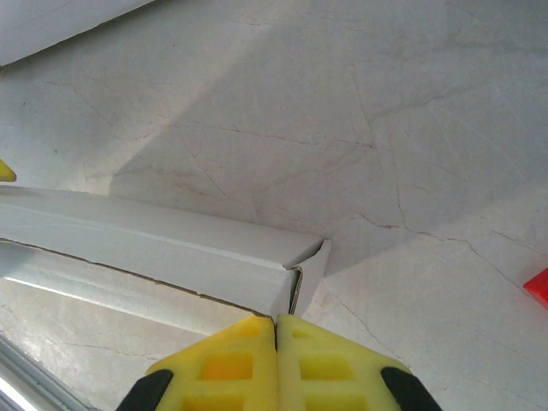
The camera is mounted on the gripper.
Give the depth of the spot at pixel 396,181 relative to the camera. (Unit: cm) approximately 21.7cm
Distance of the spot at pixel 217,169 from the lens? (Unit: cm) approximately 25.3cm
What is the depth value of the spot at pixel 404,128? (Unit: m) approximately 0.217m
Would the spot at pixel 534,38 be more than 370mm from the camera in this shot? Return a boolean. false
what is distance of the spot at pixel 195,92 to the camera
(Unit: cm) approximately 26.0cm
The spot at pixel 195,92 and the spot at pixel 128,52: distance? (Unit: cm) approximately 7.5cm
